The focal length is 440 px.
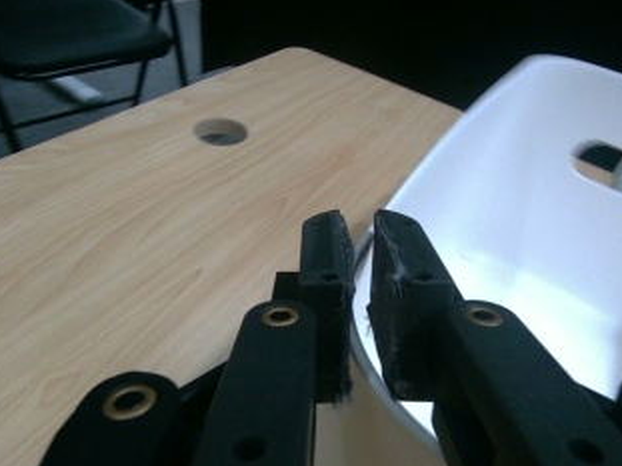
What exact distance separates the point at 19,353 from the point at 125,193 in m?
0.138

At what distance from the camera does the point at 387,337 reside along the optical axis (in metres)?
0.082

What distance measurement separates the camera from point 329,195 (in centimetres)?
36.3

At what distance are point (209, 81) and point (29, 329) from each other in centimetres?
33.3

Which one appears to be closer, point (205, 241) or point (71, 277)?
point (71, 277)

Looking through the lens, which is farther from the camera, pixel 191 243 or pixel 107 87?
pixel 107 87

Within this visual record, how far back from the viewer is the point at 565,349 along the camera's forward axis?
0.240 metres

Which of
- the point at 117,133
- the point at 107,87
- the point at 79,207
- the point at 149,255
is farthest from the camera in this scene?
the point at 107,87

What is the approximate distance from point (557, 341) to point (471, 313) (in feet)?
0.694

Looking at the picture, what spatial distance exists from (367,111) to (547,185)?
278mm

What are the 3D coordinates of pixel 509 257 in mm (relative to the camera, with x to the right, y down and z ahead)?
(118, 14, 257)

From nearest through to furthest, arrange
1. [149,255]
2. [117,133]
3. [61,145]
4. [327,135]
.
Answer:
[149,255] < [61,145] < [117,133] < [327,135]

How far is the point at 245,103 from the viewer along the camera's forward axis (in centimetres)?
45.7

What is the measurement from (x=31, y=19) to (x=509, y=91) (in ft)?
3.449

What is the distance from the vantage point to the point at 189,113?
426mm

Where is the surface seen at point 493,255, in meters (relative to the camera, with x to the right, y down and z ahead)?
(0.109, 0.013, 0.258)

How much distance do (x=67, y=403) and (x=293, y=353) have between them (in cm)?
19.8

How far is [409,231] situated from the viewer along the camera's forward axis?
9.5 cm

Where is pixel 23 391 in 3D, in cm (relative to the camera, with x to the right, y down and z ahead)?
(-14.0, 7.7, 21.1)

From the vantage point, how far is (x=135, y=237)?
0.295 m

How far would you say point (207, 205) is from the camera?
0.331 meters

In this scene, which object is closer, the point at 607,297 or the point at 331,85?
the point at 607,297

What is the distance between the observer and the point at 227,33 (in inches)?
49.88
